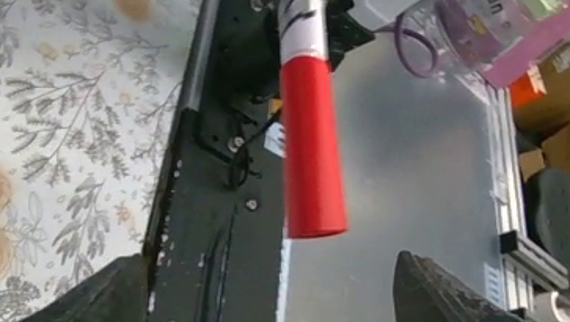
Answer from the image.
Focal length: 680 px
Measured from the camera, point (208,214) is 0.54 meters away.
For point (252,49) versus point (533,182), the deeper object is point (533,182).
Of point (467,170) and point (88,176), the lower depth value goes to point (88,176).
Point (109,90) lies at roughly 0.52 meters from the camera.
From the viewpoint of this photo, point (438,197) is 0.83 meters away.
